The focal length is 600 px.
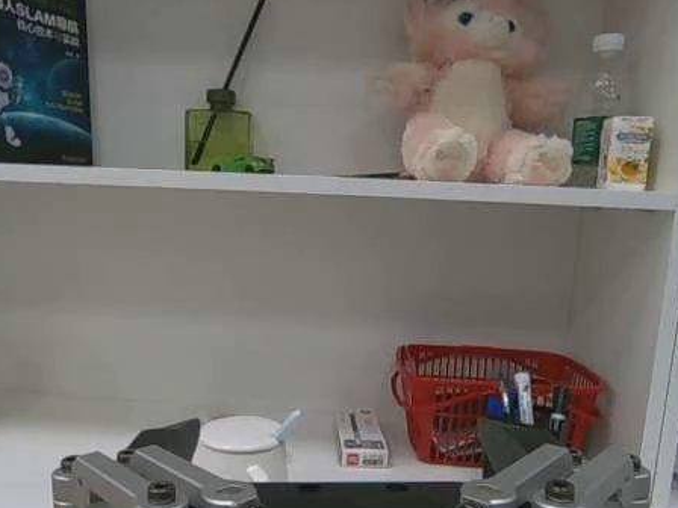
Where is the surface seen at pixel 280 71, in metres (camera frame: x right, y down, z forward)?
(-0.082, -0.253, 0.844)

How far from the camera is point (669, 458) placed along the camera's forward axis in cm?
64.9

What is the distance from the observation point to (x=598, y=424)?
29.78 inches

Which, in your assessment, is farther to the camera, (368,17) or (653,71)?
(368,17)

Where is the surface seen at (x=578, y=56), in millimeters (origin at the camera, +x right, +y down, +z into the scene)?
(320, -263, 830)

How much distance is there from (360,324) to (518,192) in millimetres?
347

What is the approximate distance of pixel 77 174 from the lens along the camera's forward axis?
46.6cm

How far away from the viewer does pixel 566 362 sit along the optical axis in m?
0.841

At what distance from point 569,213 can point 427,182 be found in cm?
33.9

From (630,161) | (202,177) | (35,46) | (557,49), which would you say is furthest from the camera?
(557,49)

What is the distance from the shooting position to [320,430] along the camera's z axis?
81.9cm

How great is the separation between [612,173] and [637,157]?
0.097 feet

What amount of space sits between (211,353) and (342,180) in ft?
1.305

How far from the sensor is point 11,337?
2.890 feet

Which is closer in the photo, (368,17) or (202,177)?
(202,177)

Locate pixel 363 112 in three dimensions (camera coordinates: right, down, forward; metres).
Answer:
(0.034, -0.196, 0.848)

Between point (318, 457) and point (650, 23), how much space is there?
643 millimetres

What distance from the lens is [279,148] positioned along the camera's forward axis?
827mm

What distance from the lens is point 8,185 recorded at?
755 mm

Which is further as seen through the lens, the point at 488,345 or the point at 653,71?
the point at 488,345

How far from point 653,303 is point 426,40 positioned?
0.409 m

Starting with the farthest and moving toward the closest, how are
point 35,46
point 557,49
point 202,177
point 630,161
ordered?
point 557,49, point 35,46, point 630,161, point 202,177

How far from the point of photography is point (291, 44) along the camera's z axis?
0.839m
